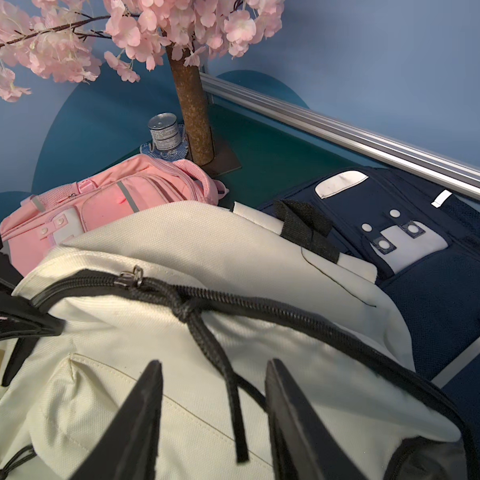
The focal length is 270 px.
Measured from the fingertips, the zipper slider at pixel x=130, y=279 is nine centimetres away.
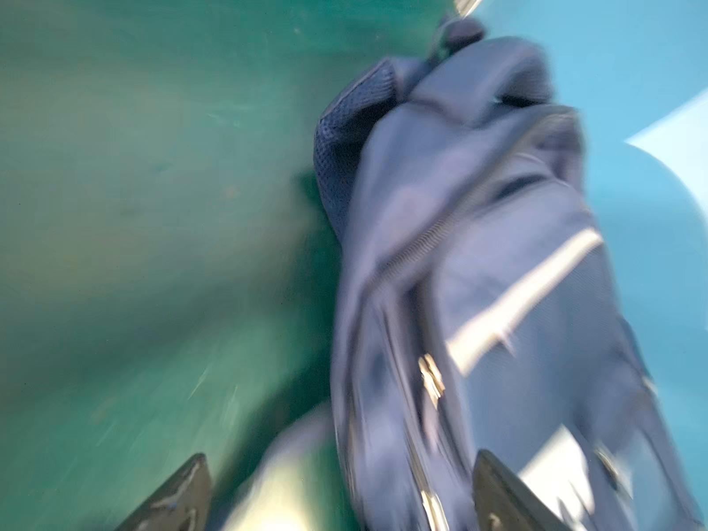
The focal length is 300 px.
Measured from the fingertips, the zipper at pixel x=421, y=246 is nine centimetres away.
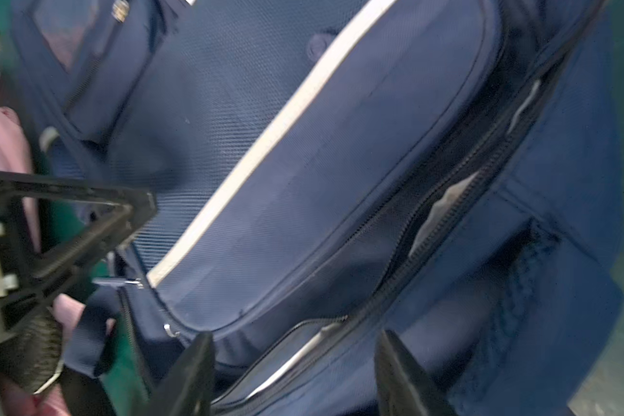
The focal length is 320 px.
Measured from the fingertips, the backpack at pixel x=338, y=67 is twelve centimetres away.
